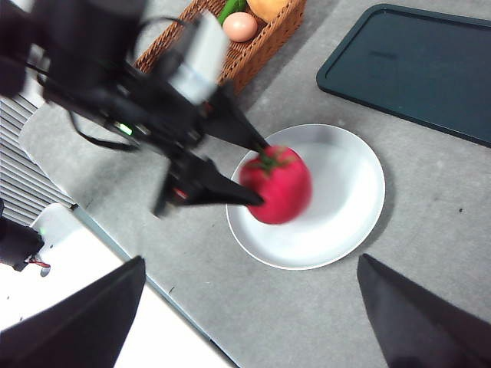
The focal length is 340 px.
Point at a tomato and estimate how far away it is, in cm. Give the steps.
Location: (276, 185)
Edge pixels: (256, 157), (297, 216)
Size in the image = sqrt((297 - 256)**2 + (216 - 157)**2) = 72 px
True size ~ 7.1 cm
Depth = focal length * true size / size in the image = 340 * 7.1 / 72 = 33.5 cm
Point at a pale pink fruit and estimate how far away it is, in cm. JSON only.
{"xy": [240, 27], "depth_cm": 54.0}
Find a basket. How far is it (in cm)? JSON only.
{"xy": [256, 46], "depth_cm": 47.8}
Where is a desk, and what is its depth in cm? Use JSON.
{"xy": [430, 253], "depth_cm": 33.6}
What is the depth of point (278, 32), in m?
0.52
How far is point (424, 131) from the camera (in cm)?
39.6
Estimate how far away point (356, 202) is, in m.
0.38
